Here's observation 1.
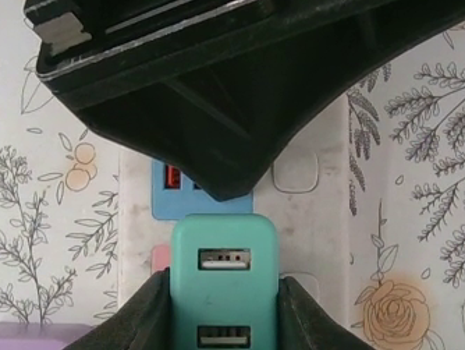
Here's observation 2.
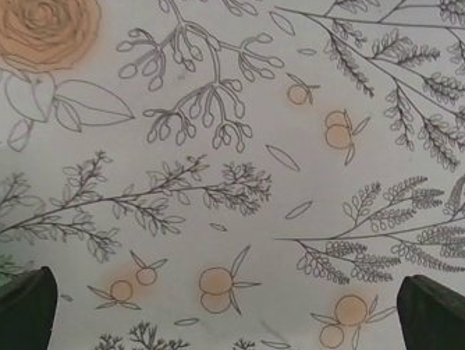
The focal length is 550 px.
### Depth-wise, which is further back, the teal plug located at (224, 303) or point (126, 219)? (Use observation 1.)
Point (126, 219)

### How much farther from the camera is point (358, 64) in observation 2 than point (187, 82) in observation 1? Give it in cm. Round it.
8 centimetres

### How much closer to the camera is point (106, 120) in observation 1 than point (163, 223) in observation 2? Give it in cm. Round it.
5 centimetres

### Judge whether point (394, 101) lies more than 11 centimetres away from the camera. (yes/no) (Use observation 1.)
Yes

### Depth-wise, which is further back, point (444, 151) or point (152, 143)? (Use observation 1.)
Point (444, 151)

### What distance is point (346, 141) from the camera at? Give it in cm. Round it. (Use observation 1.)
19 centimetres

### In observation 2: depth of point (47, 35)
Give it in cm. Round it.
18 centimetres

